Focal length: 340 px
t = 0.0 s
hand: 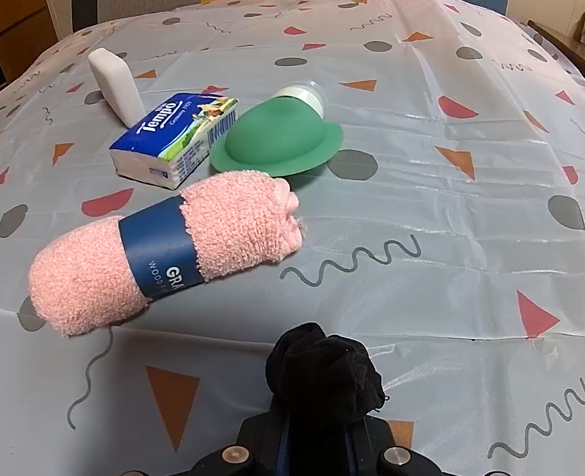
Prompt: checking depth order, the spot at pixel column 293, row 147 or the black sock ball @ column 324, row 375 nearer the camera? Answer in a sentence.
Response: When the spot at pixel column 293, row 147 and the black sock ball @ column 324, row 375 are compared by distance to the camera, the closer is the black sock ball @ column 324, row 375.

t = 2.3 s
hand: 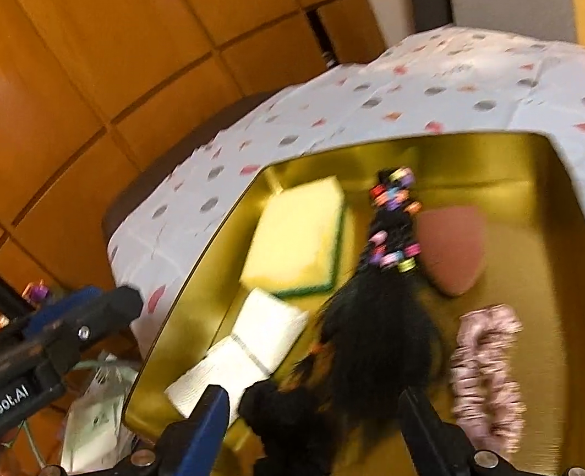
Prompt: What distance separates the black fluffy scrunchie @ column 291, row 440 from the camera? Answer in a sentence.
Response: The estimated depth of the black fluffy scrunchie @ column 291, row 440 from the camera is 6.4 inches.

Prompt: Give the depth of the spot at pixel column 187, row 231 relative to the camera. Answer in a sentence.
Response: The photo places the spot at pixel column 187, row 231 at a depth of 17.7 inches.

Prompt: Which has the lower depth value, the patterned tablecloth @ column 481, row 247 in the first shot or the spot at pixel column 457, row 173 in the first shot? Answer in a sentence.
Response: Between the patterned tablecloth @ column 481, row 247 in the first shot and the spot at pixel column 457, row 173 in the first shot, the one that comes first in depth is the patterned tablecloth @ column 481, row 247 in the first shot.

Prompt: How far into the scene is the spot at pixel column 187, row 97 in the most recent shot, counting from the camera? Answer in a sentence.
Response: Relative to the camera, the spot at pixel column 187, row 97 in the most recent shot sits at a depth of 36.3 inches.

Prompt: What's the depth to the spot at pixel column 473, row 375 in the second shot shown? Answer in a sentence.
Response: From where the picture was taken, the spot at pixel column 473, row 375 in the second shot shown is about 5.9 inches away.

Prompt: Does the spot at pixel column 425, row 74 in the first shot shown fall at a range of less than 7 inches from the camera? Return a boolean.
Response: false

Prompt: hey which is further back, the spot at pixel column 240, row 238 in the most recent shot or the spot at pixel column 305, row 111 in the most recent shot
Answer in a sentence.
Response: Of the spot at pixel column 240, row 238 in the most recent shot and the spot at pixel column 305, row 111 in the most recent shot, the more remote from the camera is the spot at pixel column 305, row 111 in the most recent shot.

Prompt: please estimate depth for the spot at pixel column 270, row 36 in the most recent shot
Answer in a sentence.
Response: The spot at pixel column 270, row 36 in the most recent shot lies at roughly 40.3 inches from the camera.

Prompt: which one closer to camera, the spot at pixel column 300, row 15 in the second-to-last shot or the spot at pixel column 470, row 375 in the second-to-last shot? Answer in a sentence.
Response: Looking at the spot at pixel column 300, row 15 in the second-to-last shot and the spot at pixel column 470, row 375 in the second-to-last shot, what sits nearer the lens is the spot at pixel column 470, row 375 in the second-to-last shot.

